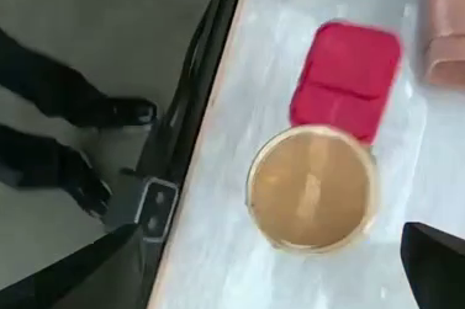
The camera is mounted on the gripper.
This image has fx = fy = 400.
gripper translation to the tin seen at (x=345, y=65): Right: 4.6cm, up: 3.4cm and forward: 12.5cm
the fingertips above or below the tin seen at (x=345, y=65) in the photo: Below
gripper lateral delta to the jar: Right: 2.2cm
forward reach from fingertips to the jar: 7.1cm
